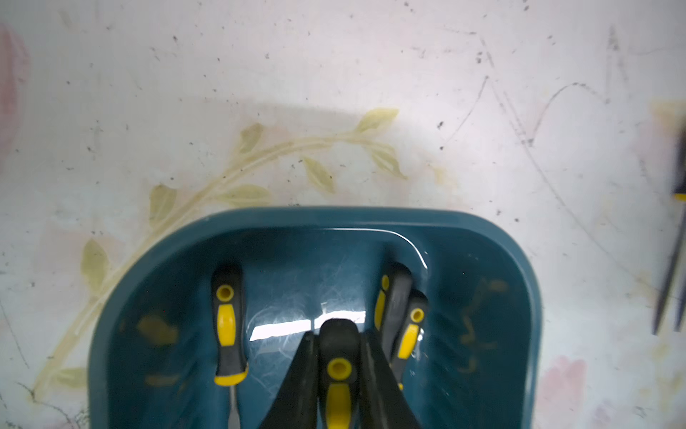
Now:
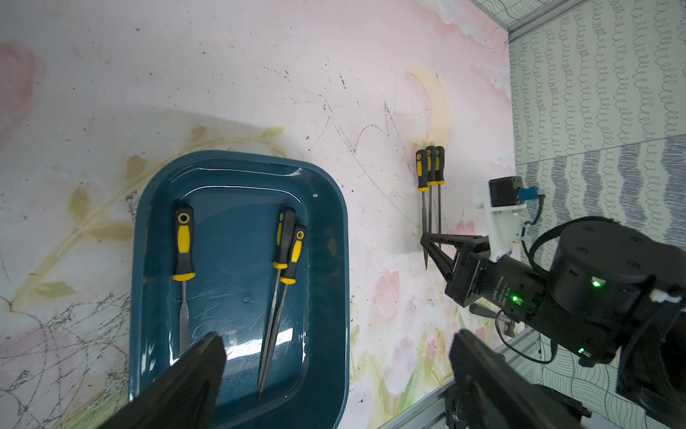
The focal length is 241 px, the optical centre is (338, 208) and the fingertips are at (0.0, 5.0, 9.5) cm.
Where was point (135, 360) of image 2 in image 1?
out of view
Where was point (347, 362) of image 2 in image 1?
out of view
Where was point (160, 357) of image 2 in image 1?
out of view
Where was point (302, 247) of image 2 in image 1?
[419, 334]
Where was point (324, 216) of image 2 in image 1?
[467, 288]
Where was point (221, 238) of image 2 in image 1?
[287, 311]
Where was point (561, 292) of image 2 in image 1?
out of view
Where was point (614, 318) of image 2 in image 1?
out of view
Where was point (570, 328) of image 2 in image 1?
out of view
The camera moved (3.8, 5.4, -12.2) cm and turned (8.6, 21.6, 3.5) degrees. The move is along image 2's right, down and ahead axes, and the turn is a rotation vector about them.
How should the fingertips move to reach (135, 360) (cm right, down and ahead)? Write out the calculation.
In image 1: out of view, so can't triangulate
Depth by eye ≈ 14.9 cm
Right of the camera ≈ -12.6 cm
Down from the camera ≈ 8.8 cm
Offset = (right, down, depth) − fingertips = (-12.6, 8.8, 14.9) − (0.0, 5.0, 9.5) = (-12.6, 3.8, 5.4) cm
Is that point where the fingertips would close? no
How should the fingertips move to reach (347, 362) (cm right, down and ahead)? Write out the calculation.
In image 1: out of view, so can't triangulate
Depth by eye ≈ 23.3 cm
Right of the camera ≈ 0.9 cm
Down from the camera ≈ 13.9 cm
Offset = (right, down, depth) − fingertips = (0.9, 13.9, 23.3) − (0.0, 5.0, 9.5) = (0.9, 8.9, 13.8) cm
Is that point where the fingertips would close? no
